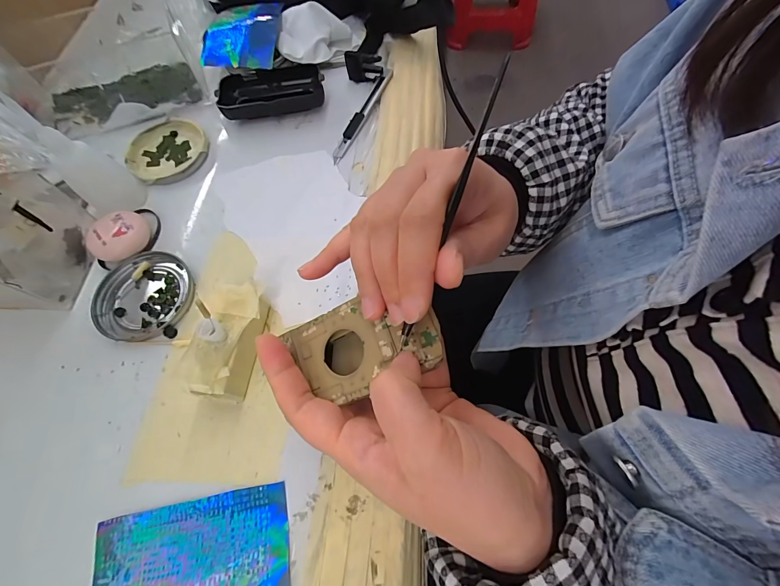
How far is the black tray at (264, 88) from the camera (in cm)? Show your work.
Edges: (216, 102), (323, 86)
Actual span ≈ 11.8 cm
Apparent span = √((323 - 216)² + (102 - 86)²) = 108 px
Focal length ≈ 340 px
Depth = focal length · actual span / apparent span = 340 · 11.8 / 108 = 37.1 cm
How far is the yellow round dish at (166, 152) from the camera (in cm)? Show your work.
Edges: (126, 152), (208, 152)
Actual span ≈ 8.7 cm
Apparent span = 208 - 126 = 82 px
Depth = focal length · actual span / apparent span = 340 · 8.7 / 82 = 36.1 cm
